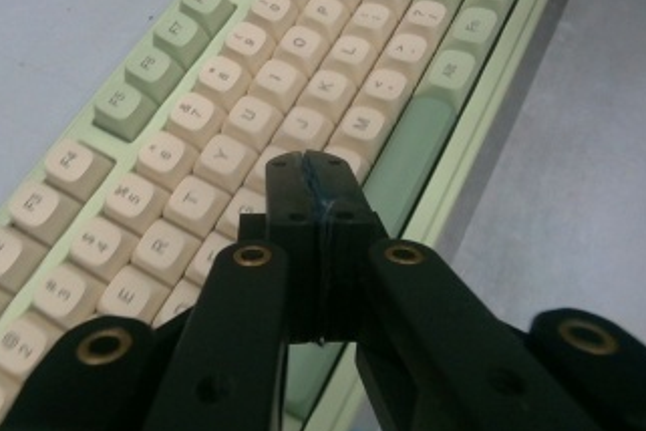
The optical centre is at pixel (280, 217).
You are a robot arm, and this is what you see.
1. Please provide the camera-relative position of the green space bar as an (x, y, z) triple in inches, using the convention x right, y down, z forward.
(1.8, -1.0, 5.9)
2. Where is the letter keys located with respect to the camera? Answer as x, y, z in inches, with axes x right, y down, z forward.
(-0.3, -1.3, 6.2)
